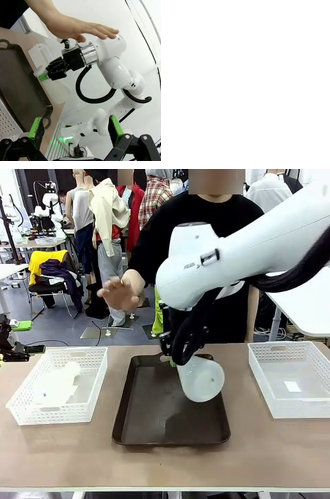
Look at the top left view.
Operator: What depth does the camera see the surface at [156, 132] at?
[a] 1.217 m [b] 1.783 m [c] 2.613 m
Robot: [b]
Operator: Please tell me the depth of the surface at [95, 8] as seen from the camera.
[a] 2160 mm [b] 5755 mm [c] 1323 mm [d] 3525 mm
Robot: [c]
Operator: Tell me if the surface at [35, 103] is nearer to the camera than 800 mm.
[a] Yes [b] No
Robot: [a]
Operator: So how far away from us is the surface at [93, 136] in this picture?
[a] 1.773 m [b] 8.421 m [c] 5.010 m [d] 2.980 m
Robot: [a]
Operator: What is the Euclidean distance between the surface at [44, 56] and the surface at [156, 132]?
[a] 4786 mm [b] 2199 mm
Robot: [b]
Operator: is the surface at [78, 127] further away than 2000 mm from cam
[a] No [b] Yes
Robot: [a]
